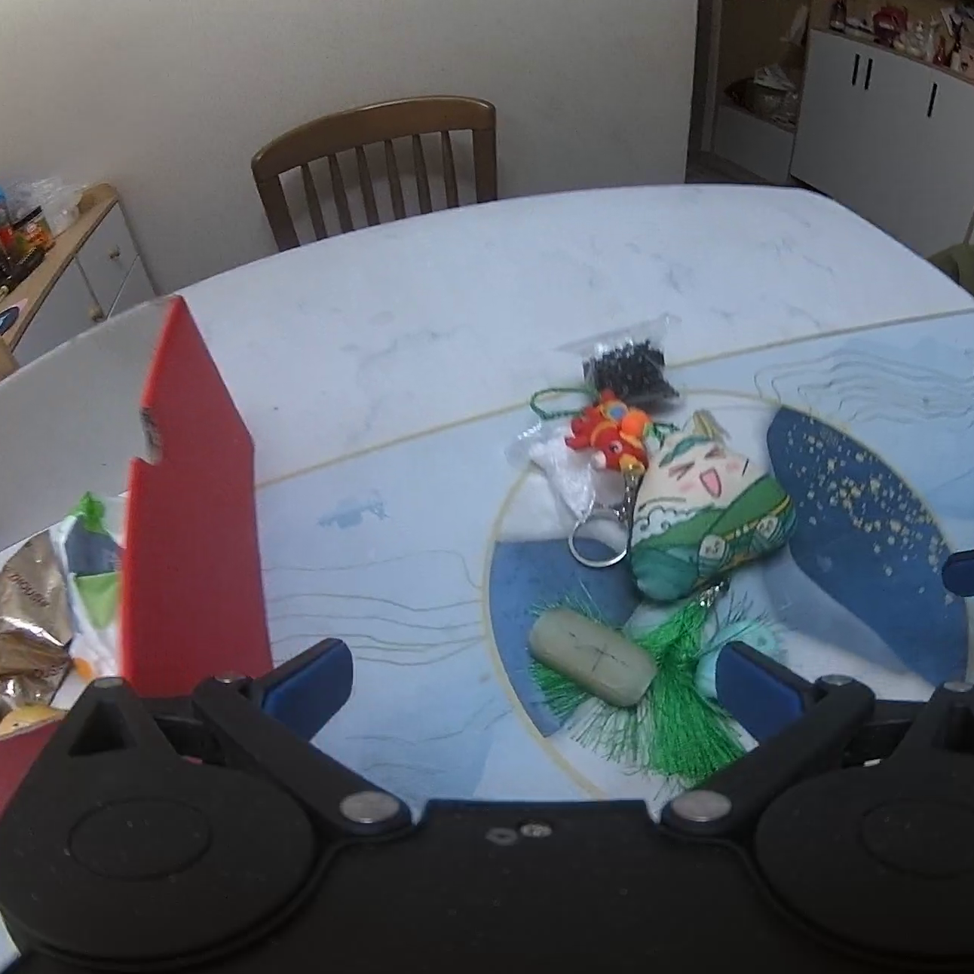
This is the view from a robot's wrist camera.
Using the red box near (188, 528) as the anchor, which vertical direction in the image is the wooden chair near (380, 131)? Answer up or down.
Up
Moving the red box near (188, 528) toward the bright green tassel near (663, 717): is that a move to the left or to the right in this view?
Right
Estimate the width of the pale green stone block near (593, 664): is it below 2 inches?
Yep
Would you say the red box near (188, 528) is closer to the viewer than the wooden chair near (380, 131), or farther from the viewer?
Closer
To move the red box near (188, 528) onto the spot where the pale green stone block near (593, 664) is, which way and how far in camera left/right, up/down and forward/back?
Right: 5.8 inches; down: 2.0 inches; forward: 1.1 inches
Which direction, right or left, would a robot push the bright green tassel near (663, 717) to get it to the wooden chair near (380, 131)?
Left
